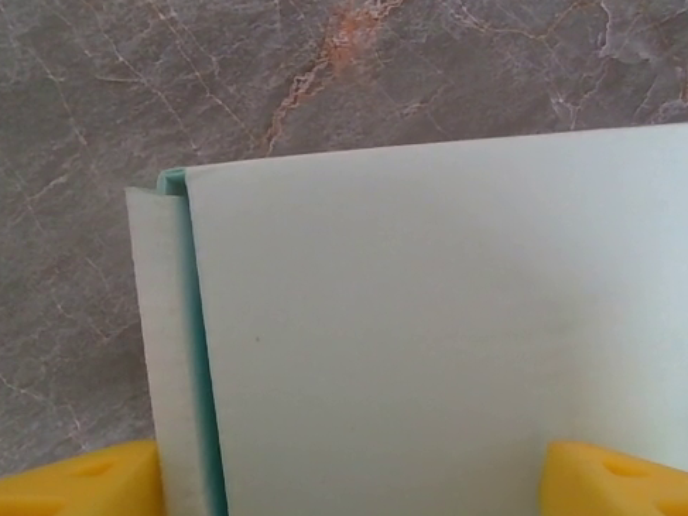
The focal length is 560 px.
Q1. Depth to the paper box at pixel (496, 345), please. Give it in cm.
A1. 8.8cm

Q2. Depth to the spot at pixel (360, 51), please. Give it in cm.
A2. 12.6cm

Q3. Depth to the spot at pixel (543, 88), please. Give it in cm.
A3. 13.2cm

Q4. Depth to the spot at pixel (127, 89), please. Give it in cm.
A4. 12.0cm

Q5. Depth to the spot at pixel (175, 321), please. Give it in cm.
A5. 8.4cm

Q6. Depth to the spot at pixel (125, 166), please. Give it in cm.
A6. 12.1cm

